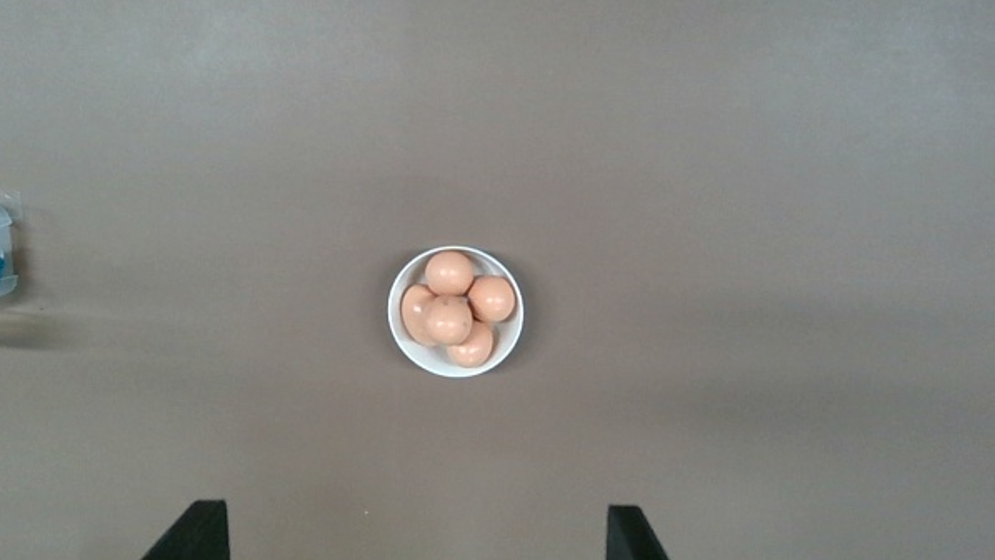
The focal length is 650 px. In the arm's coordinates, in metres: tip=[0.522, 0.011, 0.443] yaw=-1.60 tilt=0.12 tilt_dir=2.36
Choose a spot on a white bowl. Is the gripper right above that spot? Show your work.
White bowl: at (434, 357)
Spot straight below the gripper: (489, 251)
Error right in the image ≈ -0.049 m
Error up in the image ≈ -0.092 m
Image right, in the arm's axes = (cos(yaw), sin(yaw)) = (cos(-1.60), sin(-1.60)) = (-0.029, -1.000)
Image up, in the arm's axes = (-sin(yaw), cos(yaw)) = (1.000, -0.029)
Move = error right × image right + error up × image up = -0.049 × (-0.029, -1.000) + (-0.092) × (1.000, -0.029) = (-0.091, 0.052) m
Goal = tip + move = (0.522, 0.011) + (-0.091, 0.052) = (0.431, 0.063) m
Length of the move = √((-0.091)² + 0.052²) = 0.105 m
Lined up (within 0.02 m)? 0.105 ≥ 0.02, so no
